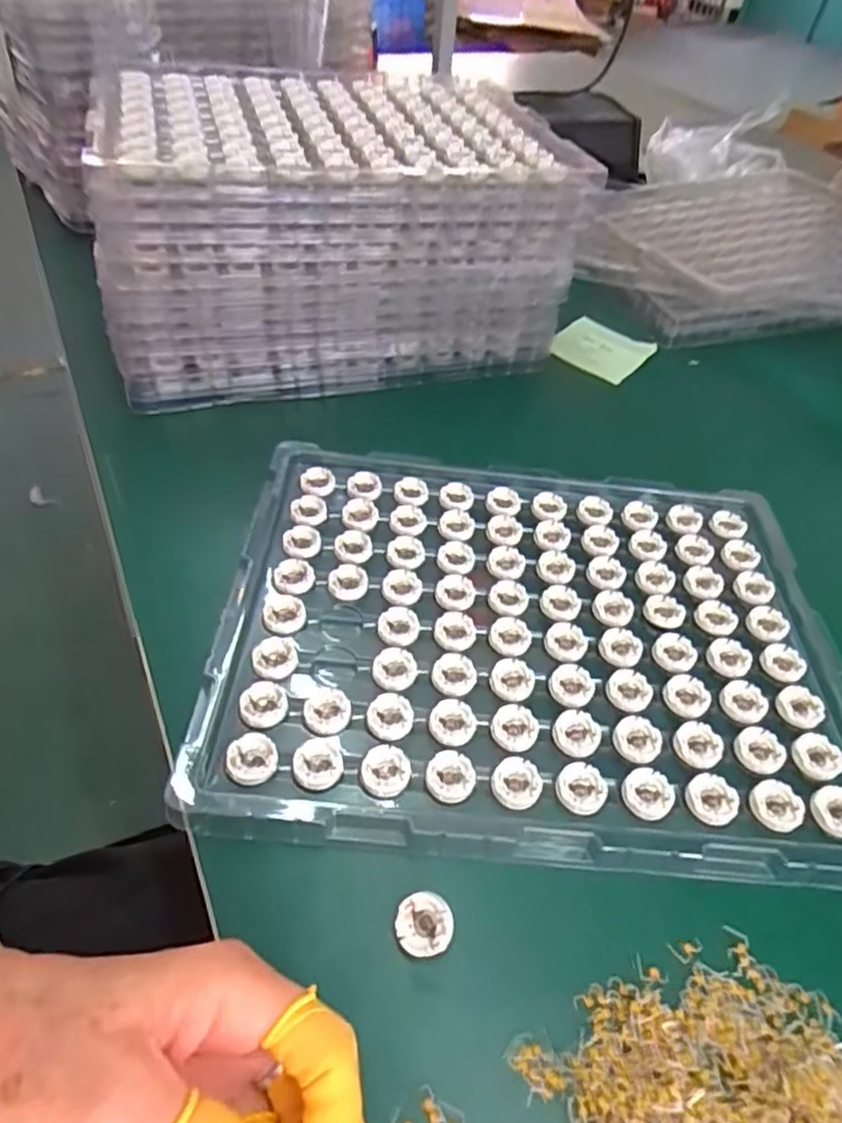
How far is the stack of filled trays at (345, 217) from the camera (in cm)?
55.6
